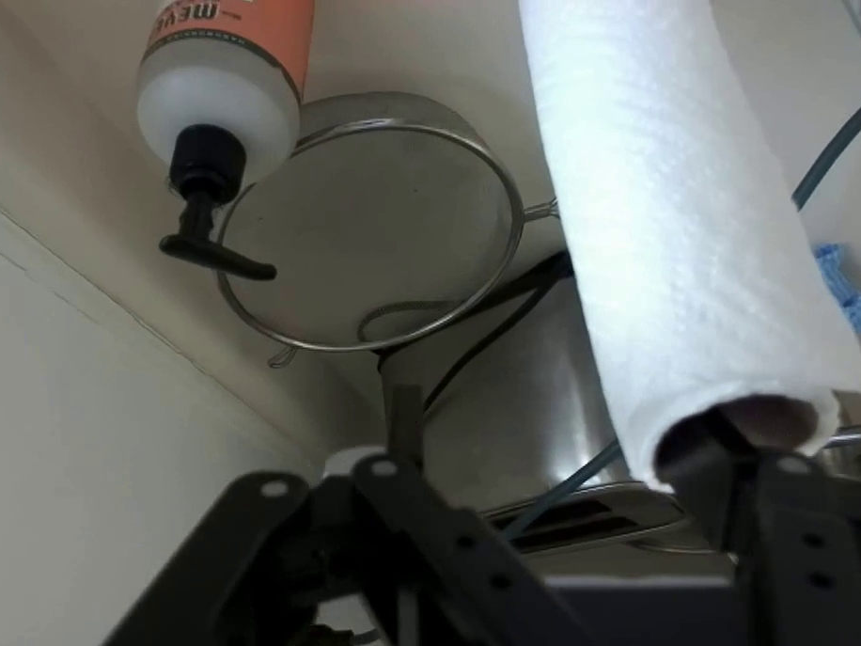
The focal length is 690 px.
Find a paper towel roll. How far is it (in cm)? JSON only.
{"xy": [680, 227], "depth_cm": 14.9}
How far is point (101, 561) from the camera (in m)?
0.388
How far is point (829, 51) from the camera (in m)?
0.378
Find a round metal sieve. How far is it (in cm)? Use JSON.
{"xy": [367, 234], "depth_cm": 47.6}
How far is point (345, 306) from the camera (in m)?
0.538
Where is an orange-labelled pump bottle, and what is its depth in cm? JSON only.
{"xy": [218, 103], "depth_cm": 25.8}
